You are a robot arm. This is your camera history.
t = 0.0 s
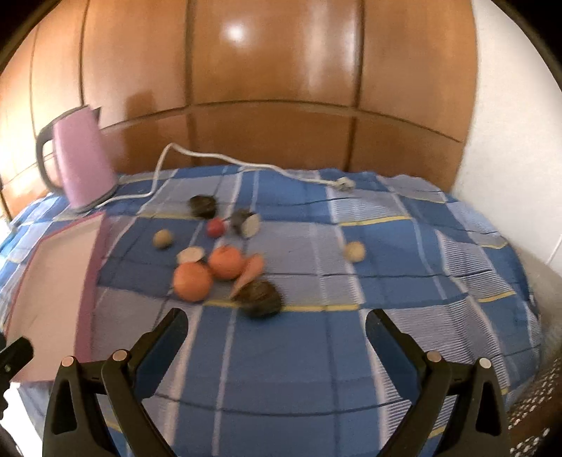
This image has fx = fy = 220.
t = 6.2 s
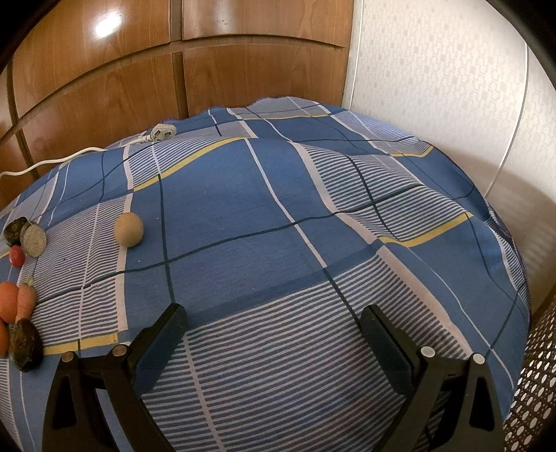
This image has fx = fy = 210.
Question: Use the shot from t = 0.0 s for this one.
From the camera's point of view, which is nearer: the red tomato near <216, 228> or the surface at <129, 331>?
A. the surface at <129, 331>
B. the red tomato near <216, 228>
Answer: A

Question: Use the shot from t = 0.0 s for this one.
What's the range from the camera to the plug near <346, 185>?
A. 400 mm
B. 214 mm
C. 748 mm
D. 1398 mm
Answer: A

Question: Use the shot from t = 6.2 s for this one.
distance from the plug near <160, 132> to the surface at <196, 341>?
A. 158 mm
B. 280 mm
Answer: B

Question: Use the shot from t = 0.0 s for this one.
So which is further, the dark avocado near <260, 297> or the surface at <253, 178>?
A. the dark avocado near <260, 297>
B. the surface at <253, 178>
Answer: B

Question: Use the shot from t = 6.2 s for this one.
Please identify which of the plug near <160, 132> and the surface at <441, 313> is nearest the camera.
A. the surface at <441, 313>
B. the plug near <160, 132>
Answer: A

